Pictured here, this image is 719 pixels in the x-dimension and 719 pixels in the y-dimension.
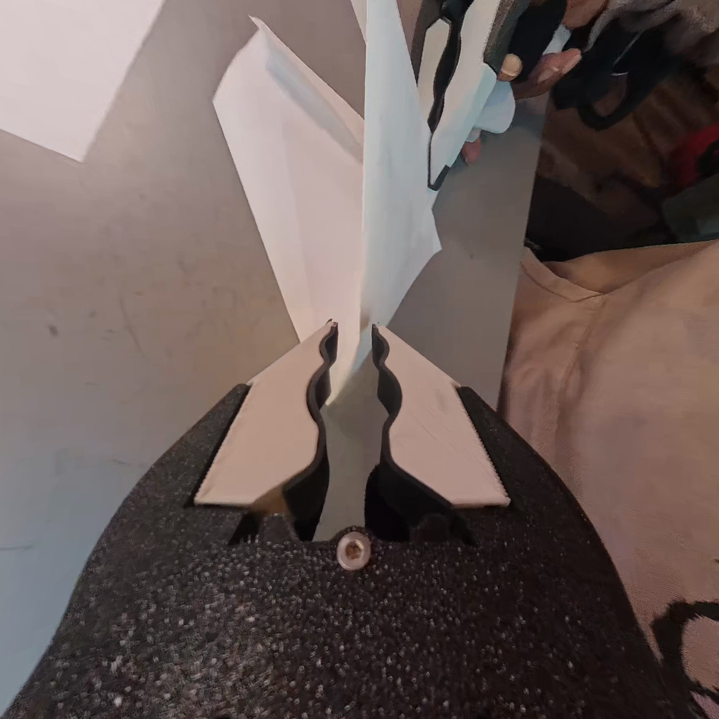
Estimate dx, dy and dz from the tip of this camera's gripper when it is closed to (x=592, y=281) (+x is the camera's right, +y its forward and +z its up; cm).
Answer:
(23.8, 15.5, 6.5)

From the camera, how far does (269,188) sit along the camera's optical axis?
0.19 metres

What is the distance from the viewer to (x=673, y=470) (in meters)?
0.19

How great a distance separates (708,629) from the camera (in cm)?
16.1

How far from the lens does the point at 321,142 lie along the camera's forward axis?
0.20 metres

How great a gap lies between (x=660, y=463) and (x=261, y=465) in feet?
0.83

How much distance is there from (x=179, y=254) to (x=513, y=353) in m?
0.26

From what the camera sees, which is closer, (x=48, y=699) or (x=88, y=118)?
(x=48, y=699)

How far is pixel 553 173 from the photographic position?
55.43 inches

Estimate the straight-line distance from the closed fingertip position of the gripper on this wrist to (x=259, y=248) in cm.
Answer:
8.3

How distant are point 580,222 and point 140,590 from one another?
0.52 m

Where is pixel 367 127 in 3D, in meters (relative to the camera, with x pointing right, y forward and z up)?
(0.003, 0.136, 0.105)

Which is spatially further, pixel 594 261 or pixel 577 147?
pixel 577 147

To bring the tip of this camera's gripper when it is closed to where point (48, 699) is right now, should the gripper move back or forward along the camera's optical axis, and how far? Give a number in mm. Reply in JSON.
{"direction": "back", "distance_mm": 112}

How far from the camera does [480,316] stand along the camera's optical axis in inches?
9.25

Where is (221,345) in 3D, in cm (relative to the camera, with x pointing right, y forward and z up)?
(-7.6, 16.5, 0.7)

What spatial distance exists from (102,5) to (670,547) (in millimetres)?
445

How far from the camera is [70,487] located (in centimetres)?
13.5

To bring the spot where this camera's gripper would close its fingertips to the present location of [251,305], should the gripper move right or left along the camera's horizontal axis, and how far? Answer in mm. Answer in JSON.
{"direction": "left", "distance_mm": 62}

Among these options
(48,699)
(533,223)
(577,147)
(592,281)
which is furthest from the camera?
(577,147)

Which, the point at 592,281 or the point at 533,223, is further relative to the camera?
the point at 533,223

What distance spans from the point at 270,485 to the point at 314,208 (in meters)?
0.18

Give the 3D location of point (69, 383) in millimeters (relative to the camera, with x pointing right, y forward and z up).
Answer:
(-134, 140, -11)

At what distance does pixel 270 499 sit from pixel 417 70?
0.926 feet

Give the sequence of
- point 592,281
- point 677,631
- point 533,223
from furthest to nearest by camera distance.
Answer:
point 533,223
point 592,281
point 677,631

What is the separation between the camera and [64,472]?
5.32 inches

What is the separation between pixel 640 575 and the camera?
0.618 ft
